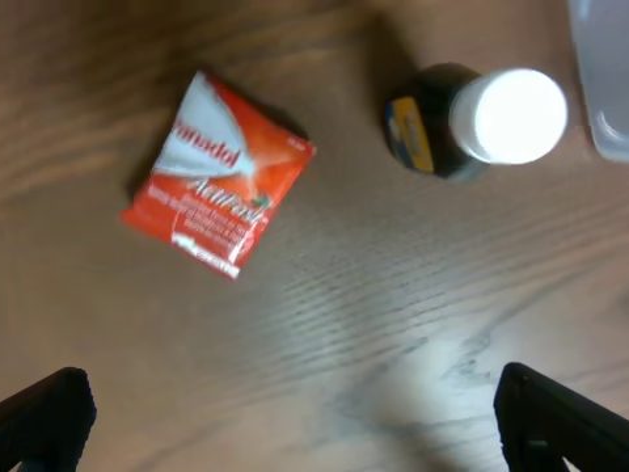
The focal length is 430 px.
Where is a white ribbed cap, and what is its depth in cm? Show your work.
Location: (509, 117)
Endpoints: (508, 70), (508, 163)
Span in the image = 163 - 70 = 93 px
Physical span ≈ 2.9 cm
Depth = focal length · physical span / span in the image = 430 · 2.9 / 93 = 13.4 cm
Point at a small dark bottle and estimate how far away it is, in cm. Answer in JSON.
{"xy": [471, 119], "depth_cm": 14.0}
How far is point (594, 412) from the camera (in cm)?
6.9
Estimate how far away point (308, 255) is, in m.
0.26
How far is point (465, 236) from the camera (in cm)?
25.8
